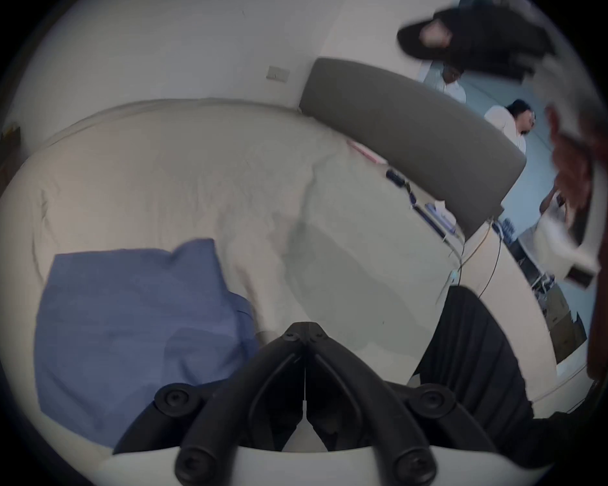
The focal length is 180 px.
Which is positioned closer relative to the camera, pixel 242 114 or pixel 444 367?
pixel 444 367

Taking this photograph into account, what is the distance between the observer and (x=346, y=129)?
98.9 cm

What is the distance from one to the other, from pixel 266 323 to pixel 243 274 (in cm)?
6.0

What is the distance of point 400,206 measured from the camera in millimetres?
504

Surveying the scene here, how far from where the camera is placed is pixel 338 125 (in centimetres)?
102.4

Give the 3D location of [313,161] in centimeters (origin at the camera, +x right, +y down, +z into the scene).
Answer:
(2.7, -23.2, 49.0)

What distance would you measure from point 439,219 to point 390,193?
0.888ft

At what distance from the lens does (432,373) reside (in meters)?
0.180

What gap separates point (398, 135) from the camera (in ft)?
2.498

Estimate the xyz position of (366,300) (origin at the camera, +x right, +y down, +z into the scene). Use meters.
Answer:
(0.084, 0.078, 0.230)

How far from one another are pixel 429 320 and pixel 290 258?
24.9cm

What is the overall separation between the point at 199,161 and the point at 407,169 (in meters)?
0.905

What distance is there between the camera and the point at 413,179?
2.578 ft

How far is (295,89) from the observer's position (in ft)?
3.700

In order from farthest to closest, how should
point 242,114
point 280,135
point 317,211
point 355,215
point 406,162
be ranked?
point 406,162
point 242,114
point 280,135
point 355,215
point 317,211

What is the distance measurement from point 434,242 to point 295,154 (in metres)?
0.471

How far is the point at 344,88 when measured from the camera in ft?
2.892

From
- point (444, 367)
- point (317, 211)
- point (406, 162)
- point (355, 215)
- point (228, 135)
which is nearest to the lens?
point (444, 367)

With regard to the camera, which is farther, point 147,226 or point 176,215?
point 176,215

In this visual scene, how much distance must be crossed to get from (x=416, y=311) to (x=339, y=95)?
127.4 cm

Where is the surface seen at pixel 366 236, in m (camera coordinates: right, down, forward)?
(0.117, -0.013, 0.330)

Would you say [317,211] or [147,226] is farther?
[317,211]

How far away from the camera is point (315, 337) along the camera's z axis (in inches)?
3.34
